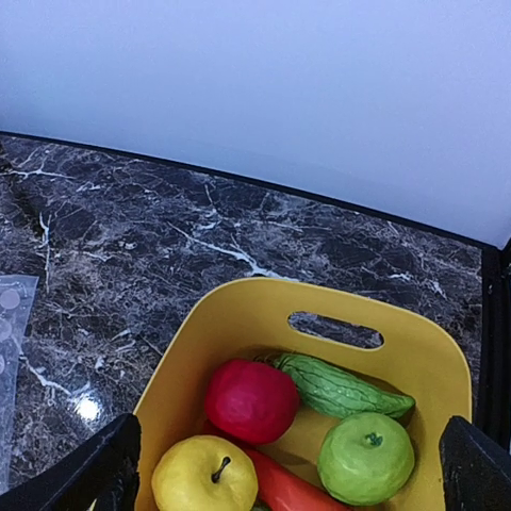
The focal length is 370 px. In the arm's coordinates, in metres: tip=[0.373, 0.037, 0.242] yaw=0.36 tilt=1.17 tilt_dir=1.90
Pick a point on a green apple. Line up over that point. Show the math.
Green apple: at (365, 458)
Spot straight below the gripper: (277, 492)
Gap right in the image ≈ 0.061 m
Gap up in the image ≈ 0.021 m
Image right, in the arm's axes = (cos(yaw), sin(yaw)) = (cos(0.36), sin(0.36)) = (0.936, 0.352)
Image up, in the arm's axes = (-sin(yaw), cos(yaw)) = (-0.352, 0.936)
Move = gap right × image right + gap up × image up = 0.061 × (0.936, 0.352) + 0.021 × (-0.352, 0.936) = (0.050, 0.041) m
New position = tip + move = (0.373, 0.037) + (0.050, 0.041) = (0.423, 0.078) m
Length of the move = √(0.050² + 0.041²) = 0.065 m
Lined up already (within 0.02 m)? 0.065 ≥ 0.02, so no
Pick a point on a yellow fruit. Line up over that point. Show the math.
Yellow fruit: at (204, 477)
Spot straight below the gripper: (277, 492)
Gap right in the image ≈ -0.050 m
Gap up in the image ≈ 0.004 m
Image right, in the arm's axes = (cos(yaw), sin(yaw)) = (cos(0.36), sin(0.36)) = (0.936, 0.352)
Image up, in the arm's axes = (-sin(yaw), cos(yaw)) = (-0.352, 0.936)
Move = gap right × image right + gap up × image up = -0.050 × (0.936, 0.352) + 0.004 × (-0.352, 0.936) = (-0.048, -0.014) m
New position = tip + move = (0.373, 0.037) + (-0.048, -0.014) = (0.325, 0.023) m
Length of the move = √((-0.048)² + (-0.014)²) = 0.050 m
Lined up already (within 0.02 m)? 0.050 ≥ 0.02, so no
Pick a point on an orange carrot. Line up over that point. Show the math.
Orange carrot: at (284, 488)
Spot straight below the gripper: (277, 492)
Gap right in the image ≈ 0.005 m
Gap up in the image ≈ 0.004 m
Image right, in the arm's axes = (cos(yaw), sin(yaw)) = (cos(0.36), sin(0.36)) = (0.936, 0.352)
Image up, in the arm's axes = (-sin(yaw), cos(yaw)) = (-0.352, 0.936)
Move = gap right × image right + gap up × image up = 0.005 × (0.936, 0.352) + 0.004 × (-0.352, 0.936) = (0.003, 0.006) m
New position = tip + move = (0.373, 0.037) + (0.003, 0.006) = (0.376, 0.043) m
Length of the move = √(0.003² + 0.006²) = 0.007 m
Lined up already (within 0.02 m)? 0.007 < 0.02, so yes
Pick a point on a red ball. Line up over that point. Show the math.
Red ball: at (250, 399)
Spot straight below the gripper: (277, 492)
Gap right in the image ≈ -0.022 m
Gap up in the image ≈ 0.065 m
Image right, in the arm's axes = (cos(yaw), sin(yaw)) = (cos(0.36), sin(0.36)) = (0.936, 0.352)
Image up, in the arm's axes = (-sin(yaw), cos(yaw)) = (-0.352, 0.936)
Move = gap right × image right + gap up × image up = -0.022 × (0.936, 0.352) + 0.065 × (-0.352, 0.936) = (-0.043, 0.053) m
New position = tip + move = (0.373, 0.037) + (-0.043, 0.053) = (0.330, 0.090) m
Length of the move = √((-0.043)² + 0.053²) = 0.068 m
Lined up already (within 0.02 m)? 0.068 ≥ 0.02, so no
